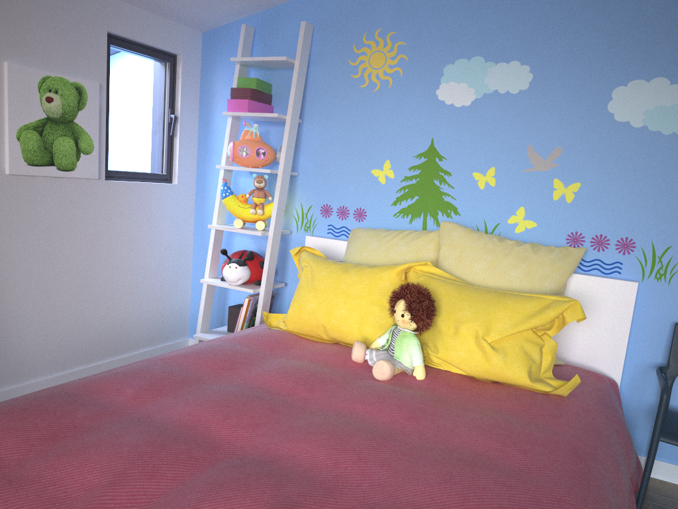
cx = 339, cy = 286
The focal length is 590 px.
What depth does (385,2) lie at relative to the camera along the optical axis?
9.06 ft

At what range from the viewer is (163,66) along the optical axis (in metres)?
3.15

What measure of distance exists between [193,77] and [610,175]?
2227mm

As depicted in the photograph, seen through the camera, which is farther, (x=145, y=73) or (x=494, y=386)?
(x=145, y=73)

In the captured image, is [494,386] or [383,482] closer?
[383,482]

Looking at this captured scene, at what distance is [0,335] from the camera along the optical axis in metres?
2.51

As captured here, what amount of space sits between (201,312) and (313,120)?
3.81ft

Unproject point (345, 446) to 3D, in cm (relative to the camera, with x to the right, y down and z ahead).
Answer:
(2, 38, 141)

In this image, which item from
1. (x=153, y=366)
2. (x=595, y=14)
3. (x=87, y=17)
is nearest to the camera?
(x=153, y=366)

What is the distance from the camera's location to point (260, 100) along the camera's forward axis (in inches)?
119

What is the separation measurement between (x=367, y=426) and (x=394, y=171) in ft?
5.22

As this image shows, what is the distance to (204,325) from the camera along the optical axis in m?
3.13

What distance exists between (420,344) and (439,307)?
0.17m

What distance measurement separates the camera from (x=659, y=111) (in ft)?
7.52

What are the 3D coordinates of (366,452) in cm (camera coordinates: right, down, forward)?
(7, 40, 140)

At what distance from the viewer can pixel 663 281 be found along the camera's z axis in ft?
7.73

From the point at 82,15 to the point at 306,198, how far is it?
1.31 metres

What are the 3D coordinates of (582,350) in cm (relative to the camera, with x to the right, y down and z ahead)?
(102, 27, 245)

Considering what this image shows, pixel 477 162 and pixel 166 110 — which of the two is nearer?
pixel 477 162

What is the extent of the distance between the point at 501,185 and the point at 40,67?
80.5 inches

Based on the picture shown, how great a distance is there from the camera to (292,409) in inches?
64.9

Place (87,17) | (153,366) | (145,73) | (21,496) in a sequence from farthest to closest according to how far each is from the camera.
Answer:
(145,73) → (87,17) → (153,366) → (21,496)

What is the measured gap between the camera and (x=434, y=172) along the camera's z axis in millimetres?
2745
